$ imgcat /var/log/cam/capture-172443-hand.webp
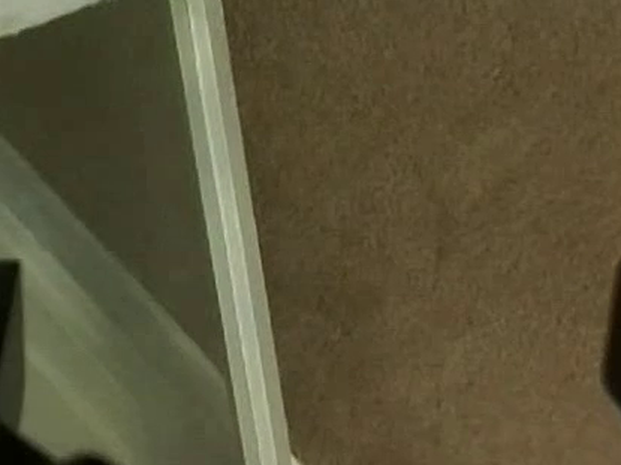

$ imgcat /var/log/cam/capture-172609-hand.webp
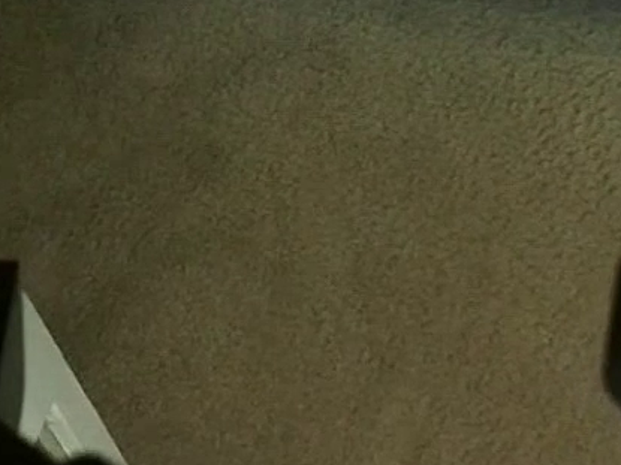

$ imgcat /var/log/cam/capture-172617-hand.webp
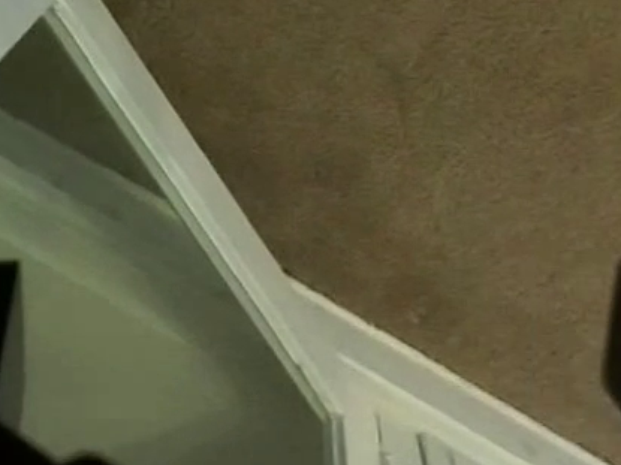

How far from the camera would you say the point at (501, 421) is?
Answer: 39.9 in
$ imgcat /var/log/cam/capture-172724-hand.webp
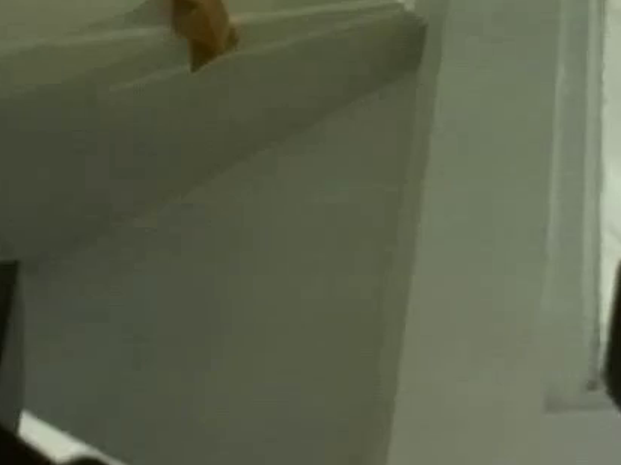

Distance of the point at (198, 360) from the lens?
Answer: 24.1 in
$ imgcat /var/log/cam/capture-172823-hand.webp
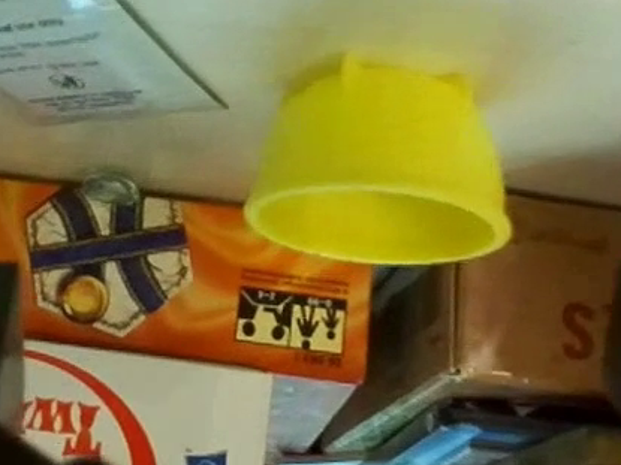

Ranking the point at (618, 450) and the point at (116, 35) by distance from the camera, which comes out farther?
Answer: the point at (618, 450)
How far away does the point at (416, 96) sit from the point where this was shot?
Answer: 9.9 in
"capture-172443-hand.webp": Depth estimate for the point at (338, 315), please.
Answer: 31.8 in
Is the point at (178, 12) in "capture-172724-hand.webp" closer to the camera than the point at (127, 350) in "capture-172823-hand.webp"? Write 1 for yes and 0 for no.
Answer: 0
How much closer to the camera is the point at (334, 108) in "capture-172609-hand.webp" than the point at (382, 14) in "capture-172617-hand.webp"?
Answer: 4.9 in
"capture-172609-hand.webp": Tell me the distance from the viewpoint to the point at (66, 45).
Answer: 29.0 in
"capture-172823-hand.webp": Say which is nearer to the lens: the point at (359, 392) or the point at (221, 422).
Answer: the point at (221, 422)
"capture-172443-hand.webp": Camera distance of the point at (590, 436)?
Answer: 32.6 in
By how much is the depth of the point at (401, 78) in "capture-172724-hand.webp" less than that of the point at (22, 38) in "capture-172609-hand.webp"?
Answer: 5.6 in
